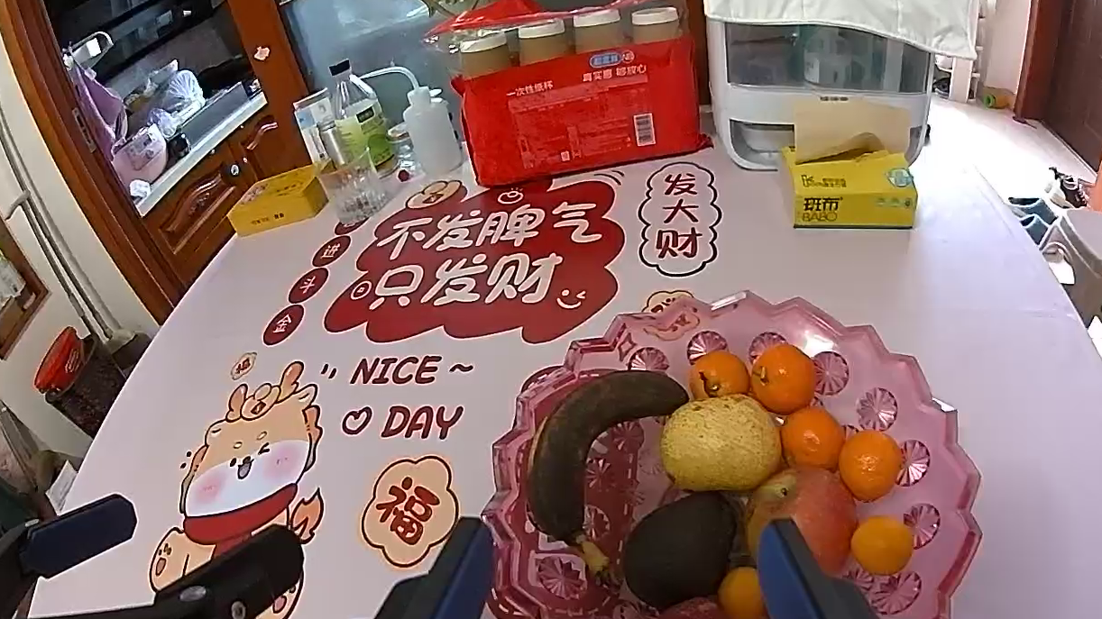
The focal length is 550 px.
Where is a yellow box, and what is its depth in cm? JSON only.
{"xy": [846, 188], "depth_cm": 48.5}
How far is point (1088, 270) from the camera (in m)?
0.947
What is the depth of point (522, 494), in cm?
30.2
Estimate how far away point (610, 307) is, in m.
0.483
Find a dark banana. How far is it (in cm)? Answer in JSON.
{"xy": [625, 395], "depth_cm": 33.9}
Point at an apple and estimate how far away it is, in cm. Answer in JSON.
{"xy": [811, 497], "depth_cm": 27.9}
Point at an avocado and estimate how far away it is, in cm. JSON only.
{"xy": [675, 550], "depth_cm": 27.8}
